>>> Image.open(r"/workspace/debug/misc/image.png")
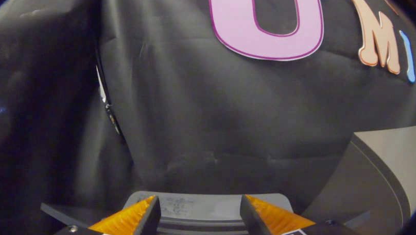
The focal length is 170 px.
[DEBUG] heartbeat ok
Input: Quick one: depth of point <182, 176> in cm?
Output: 35.3
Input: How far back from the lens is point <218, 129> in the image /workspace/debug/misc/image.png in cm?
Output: 31.6
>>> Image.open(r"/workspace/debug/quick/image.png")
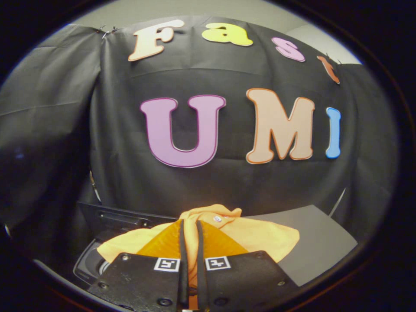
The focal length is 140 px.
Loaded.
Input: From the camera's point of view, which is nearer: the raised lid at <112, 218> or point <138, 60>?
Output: raised lid at <112, 218>
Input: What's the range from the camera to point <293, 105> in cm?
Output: 45.6
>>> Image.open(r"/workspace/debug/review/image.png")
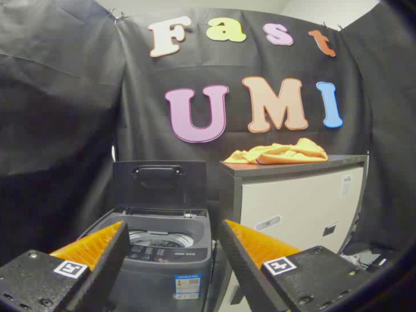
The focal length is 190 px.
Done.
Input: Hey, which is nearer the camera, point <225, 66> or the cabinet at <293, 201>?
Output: cabinet at <293, 201>
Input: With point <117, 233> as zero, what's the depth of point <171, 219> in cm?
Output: 34.1
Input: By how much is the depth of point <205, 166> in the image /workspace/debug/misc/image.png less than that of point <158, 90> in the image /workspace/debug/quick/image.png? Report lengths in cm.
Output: 9.9
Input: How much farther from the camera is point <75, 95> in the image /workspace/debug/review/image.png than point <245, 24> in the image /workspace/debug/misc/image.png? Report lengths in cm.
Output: 26.0
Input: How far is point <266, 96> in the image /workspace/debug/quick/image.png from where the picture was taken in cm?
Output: 44.8
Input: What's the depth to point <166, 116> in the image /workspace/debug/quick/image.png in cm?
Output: 47.8
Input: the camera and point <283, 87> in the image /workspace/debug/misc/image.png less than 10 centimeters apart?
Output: No
